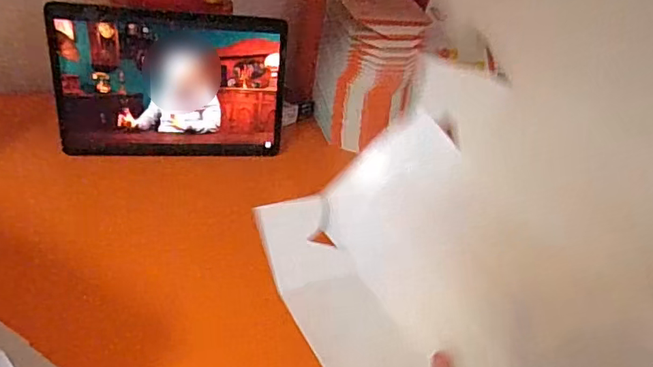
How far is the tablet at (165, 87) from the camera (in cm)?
60.8
